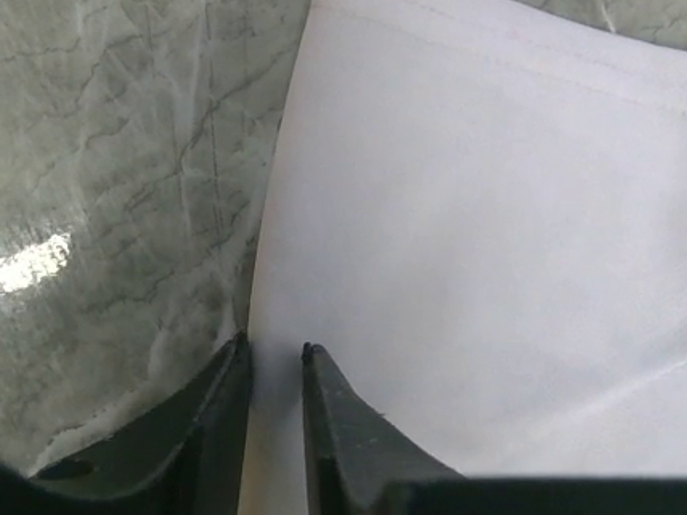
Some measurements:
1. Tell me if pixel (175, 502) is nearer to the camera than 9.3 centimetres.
yes
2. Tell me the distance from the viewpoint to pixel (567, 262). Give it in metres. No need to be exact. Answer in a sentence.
Pixel (567, 262) appears at a camera distance of 0.18 metres.
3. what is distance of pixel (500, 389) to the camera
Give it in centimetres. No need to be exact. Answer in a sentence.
Seen from the camera, pixel (500, 389) lies at a depth of 17 centimetres.
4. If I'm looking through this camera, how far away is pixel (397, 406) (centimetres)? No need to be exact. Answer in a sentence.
In camera coordinates, pixel (397, 406) has a depth of 16 centimetres.
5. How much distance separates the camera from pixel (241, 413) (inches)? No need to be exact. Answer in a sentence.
Pixel (241, 413) is at a depth of 5 inches.
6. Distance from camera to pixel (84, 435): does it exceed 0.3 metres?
no
